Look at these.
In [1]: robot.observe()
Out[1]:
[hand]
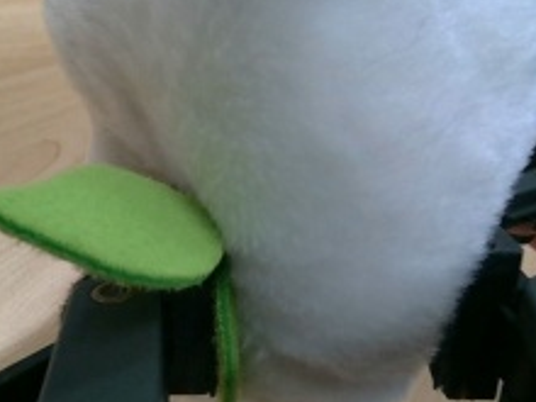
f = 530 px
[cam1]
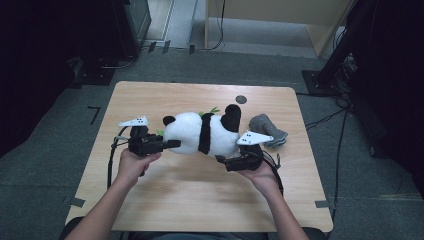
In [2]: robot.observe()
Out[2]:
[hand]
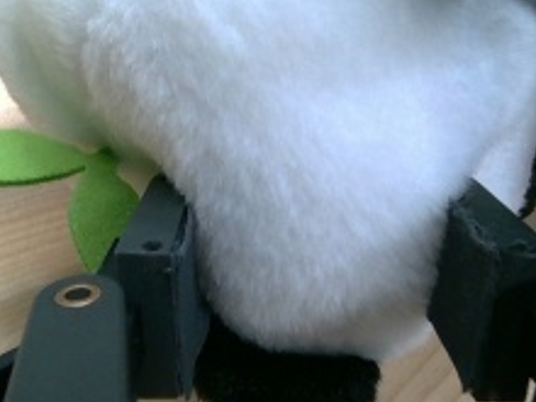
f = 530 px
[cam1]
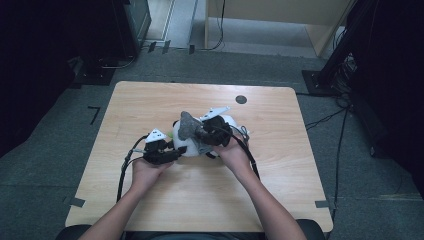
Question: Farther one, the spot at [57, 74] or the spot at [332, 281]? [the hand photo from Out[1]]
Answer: The spot at [57, 74] is the more distant one.

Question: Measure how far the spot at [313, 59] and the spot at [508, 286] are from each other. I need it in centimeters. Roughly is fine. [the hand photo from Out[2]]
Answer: That's roughly 5 cm.

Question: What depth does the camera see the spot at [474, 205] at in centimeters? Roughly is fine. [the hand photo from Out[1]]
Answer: It's 7 cm away.

